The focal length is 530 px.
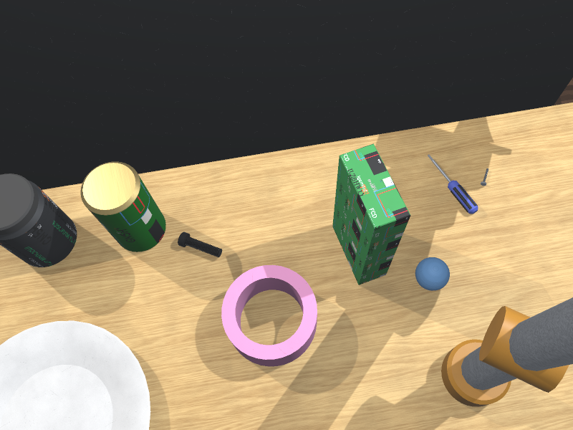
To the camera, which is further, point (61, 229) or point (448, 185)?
point (448, 185)

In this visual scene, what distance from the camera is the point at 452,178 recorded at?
0.70 meters

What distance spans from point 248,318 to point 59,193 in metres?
0.31

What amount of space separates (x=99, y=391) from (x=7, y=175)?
0.27 m

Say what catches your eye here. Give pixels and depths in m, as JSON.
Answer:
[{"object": "ball", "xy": [432, 274], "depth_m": 0.610}, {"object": "screwdriver", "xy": [459, 193], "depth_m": 0.677}, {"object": "box", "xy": [367, 213], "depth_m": 0.492}, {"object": "can", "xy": [123, 206], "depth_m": 0.570}]

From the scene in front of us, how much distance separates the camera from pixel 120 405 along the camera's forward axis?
0.59 m

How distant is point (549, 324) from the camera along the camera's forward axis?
35.0 centimetres

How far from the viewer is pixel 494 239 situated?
26.17 inches

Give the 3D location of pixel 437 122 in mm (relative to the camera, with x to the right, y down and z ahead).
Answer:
(352, -215, 1238)

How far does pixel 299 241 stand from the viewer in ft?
2.21

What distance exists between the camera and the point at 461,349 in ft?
1.89

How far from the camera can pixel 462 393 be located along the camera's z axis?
55.9cm

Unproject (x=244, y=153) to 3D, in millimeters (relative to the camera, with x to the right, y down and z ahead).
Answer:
(-96, -141, 1220)

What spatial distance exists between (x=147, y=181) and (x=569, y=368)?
56.6 centimetres

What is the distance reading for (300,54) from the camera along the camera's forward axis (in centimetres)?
95.1

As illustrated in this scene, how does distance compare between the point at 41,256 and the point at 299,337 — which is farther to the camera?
the point at 41,256

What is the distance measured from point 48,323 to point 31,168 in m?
0.62

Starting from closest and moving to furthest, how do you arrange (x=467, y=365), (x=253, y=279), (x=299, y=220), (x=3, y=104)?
(x=467, y=365), (x=253, y=279), (x=299, y=220), (x=3, y=104)
